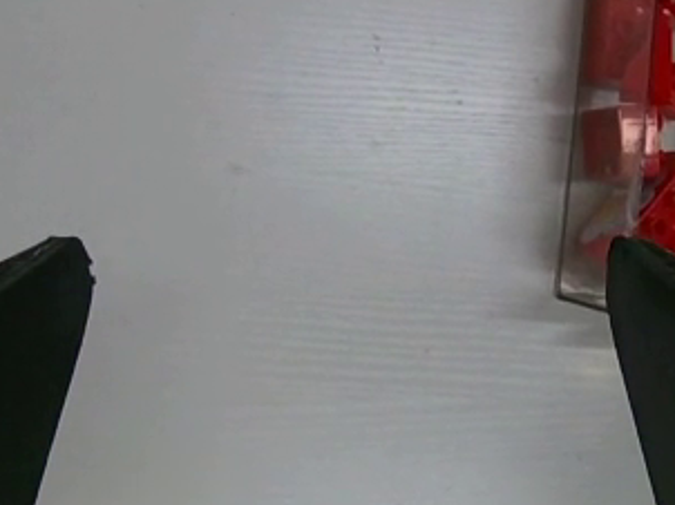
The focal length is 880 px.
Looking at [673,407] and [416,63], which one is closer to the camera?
[673,407]

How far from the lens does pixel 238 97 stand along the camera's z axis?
363 mm

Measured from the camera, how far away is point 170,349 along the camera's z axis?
0.365 metres

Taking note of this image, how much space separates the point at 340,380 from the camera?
384 mm

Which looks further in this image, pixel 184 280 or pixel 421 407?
pixel 421 407

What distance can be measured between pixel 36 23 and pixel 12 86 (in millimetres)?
26

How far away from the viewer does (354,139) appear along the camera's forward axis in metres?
0.376

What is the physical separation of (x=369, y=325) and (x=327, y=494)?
0.074 metres

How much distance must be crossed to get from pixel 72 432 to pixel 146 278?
67 mm

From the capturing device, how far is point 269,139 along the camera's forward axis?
36.8 centimetres

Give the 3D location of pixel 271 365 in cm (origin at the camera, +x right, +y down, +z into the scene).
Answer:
(-2.7, 4.7, 37.6)

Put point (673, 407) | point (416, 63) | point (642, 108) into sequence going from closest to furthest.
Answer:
point (673, 407)
point (642, 108)
point (416, 63)

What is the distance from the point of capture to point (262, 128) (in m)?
0.366

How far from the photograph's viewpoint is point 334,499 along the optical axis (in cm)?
38.8

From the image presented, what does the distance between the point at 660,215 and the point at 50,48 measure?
262 millimetres

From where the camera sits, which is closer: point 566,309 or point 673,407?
point 673,407

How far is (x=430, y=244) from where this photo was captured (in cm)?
38.9

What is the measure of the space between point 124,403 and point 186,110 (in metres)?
0.121

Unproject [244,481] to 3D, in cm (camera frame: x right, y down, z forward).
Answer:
(-3.8, 9.4, 37.7)

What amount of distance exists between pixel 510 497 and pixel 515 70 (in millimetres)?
195

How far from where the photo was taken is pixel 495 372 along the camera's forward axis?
1.318ft

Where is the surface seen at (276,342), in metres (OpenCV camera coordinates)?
(-0.026, 0.037, 0.376)

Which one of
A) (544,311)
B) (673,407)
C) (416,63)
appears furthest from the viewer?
(544,311)
